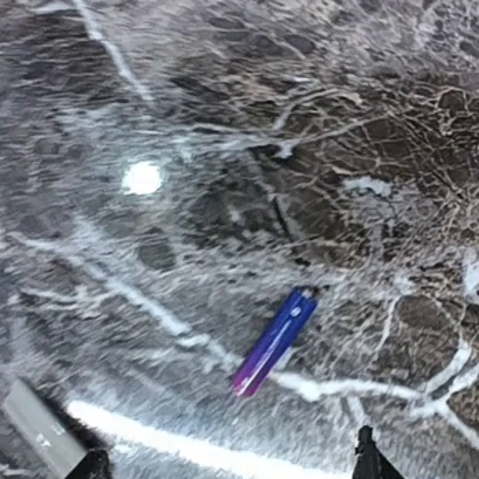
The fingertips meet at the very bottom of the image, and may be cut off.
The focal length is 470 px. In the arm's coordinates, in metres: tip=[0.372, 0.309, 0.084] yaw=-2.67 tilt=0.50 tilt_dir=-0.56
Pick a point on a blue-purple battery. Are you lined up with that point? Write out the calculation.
Blue-purple battery: at (299, 305)
Where the gripper would land: (286, 374)
Error right in the image ~ 0.005 m
Error up in the image ~ 0.028 m
Image right, in the arm's axes = (cos(yaw), sin(yaw)) = (cos(-2.67), sin(-2.67)) = (-0.891, -0.454)
Image up, in the arm's axes = (-sin(yaw), cos(yaw)) = (0.454, -0.891)
Move = error right * image right + error up * image up = 0.005 * (-0.891, -0.454) + 0.028 * (0.454, -0.891) = (0.008, -0.027) m
Target = tip + move = (0.372, 0.309) + (0.008, -0.027) = (0.380, 0.282) m
Distance to move = sqrt(0.008**2 + (-0.027)**2) = 0.028 m
Lined up (within 0.02 m)? 0.028 >= 0.02, so no
